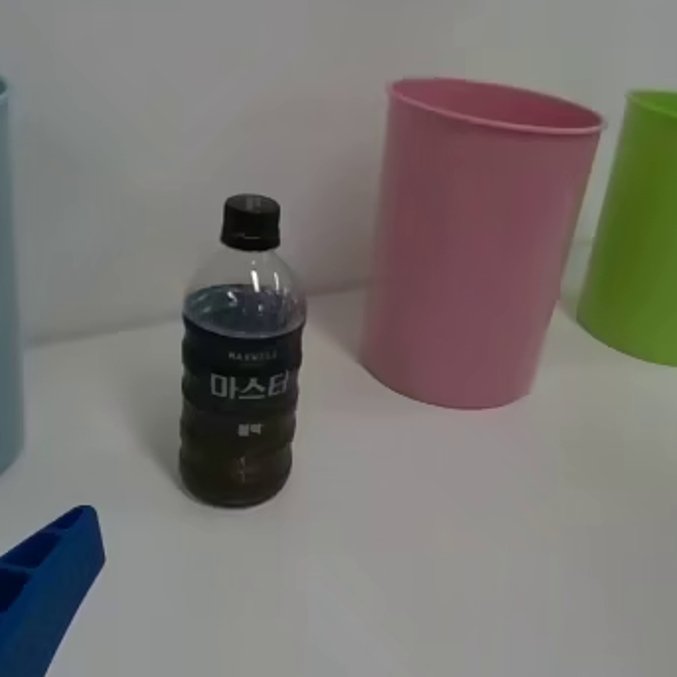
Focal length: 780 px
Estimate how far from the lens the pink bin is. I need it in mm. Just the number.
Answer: 543
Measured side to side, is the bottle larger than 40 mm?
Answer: Yes
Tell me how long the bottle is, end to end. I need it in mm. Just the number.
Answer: 187
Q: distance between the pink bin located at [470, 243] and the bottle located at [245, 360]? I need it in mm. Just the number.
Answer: 197
